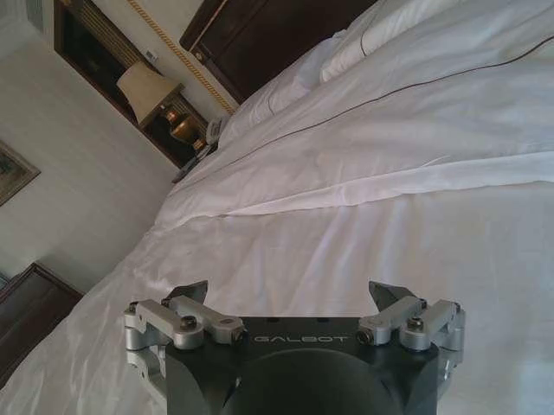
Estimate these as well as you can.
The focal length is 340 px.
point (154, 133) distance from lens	11.5 feet.
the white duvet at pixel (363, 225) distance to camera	1.4 feet.
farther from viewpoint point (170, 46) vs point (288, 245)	Point (170, 46).
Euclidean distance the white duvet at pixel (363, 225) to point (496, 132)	0.6 feet.
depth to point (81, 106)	10.7 feet.
